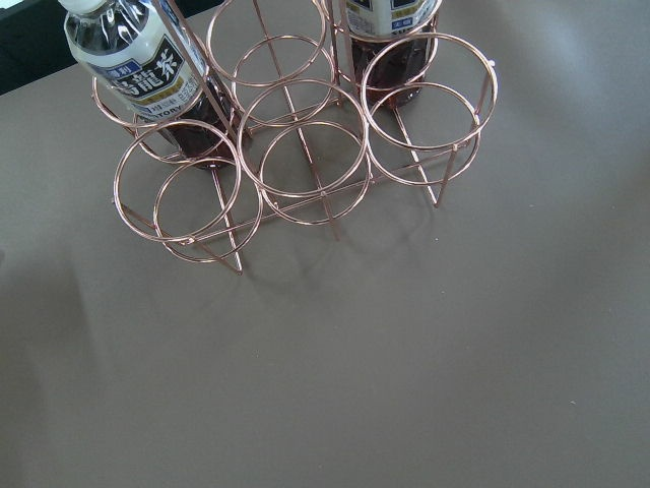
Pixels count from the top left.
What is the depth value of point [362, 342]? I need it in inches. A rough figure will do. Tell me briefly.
Point [362, 342] has a depth from the camera of 15 in.
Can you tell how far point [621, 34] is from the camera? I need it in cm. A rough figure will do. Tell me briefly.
Point [621, 34] sits 42 cm from the camera.
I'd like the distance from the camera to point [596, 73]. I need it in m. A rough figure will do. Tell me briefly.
In this image, the depth of point [596, 73] is roughly 0.42 m.
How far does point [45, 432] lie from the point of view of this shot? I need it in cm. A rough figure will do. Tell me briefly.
The estimated depth of point [45, 432] from the camera is 39 cm.
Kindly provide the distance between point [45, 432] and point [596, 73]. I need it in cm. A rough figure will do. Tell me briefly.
The vector from point [45, 432] to point [596, 73] has a length of 57 cm.
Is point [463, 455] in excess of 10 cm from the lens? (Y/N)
Y
